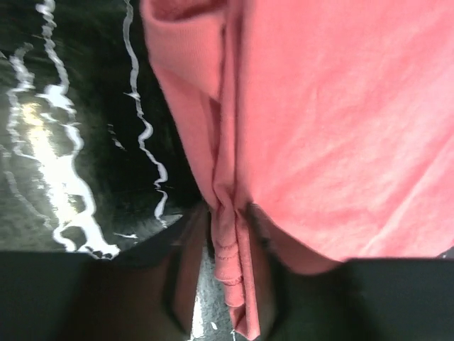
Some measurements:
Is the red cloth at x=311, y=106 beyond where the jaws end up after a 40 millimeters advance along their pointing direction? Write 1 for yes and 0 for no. 0
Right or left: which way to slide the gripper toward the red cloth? Right, that's it.
